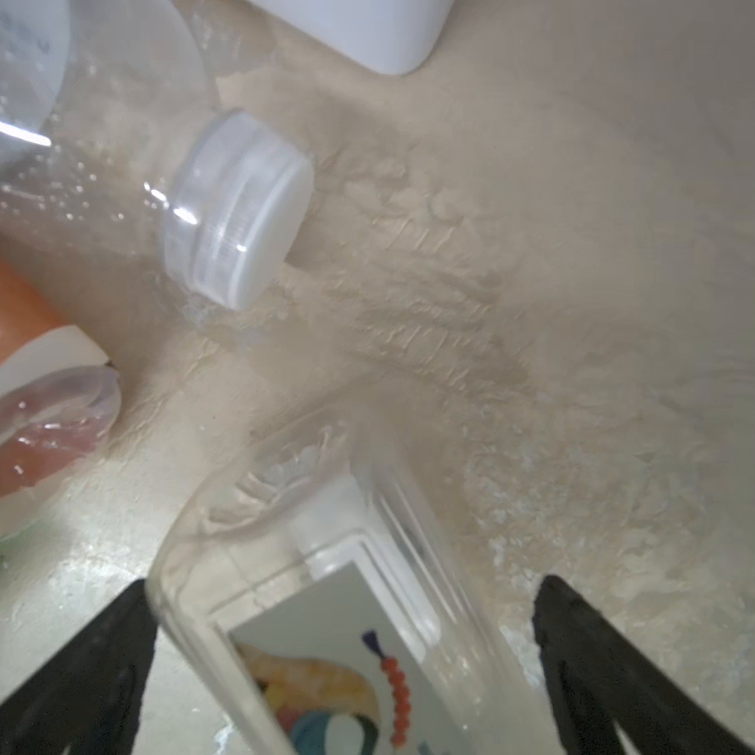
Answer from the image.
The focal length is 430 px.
To line the gripper up with the bottle at pixel 43,111, it needs to move 6 cm to the left.
The gripper's remaining advance to be level with the bottle at pixel 43,111 is 4 cm.
